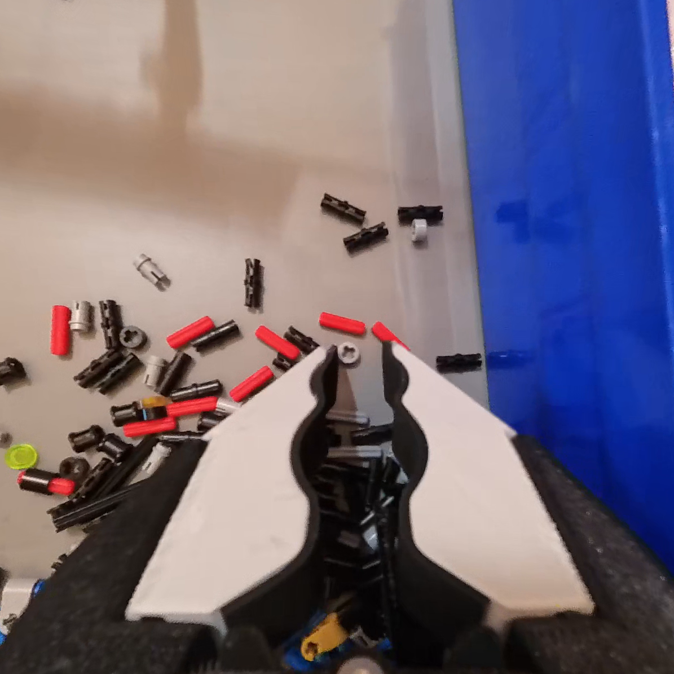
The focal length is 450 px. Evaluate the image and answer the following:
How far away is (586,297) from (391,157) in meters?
0.11

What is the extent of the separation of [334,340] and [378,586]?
85mm

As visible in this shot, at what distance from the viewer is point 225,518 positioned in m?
0.07

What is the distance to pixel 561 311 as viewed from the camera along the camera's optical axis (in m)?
0.10

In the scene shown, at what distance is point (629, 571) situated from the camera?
0.06m

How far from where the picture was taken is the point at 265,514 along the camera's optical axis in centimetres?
7.5

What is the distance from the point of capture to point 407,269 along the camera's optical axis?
169 mm

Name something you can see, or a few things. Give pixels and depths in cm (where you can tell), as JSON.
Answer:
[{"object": "blue bin", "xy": [569, 204], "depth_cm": 9.2}, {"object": "tiny grey ring", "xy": [349, 354]}]

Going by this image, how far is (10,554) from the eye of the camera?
145 millimetres

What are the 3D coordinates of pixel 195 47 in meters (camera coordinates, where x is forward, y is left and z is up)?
(0.178, 0.048, 0.098)

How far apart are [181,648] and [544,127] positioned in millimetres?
118

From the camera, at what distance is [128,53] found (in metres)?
0.18

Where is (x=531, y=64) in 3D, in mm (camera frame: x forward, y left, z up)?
(110, -45, 61)

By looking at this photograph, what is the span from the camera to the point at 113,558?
6.9 cm
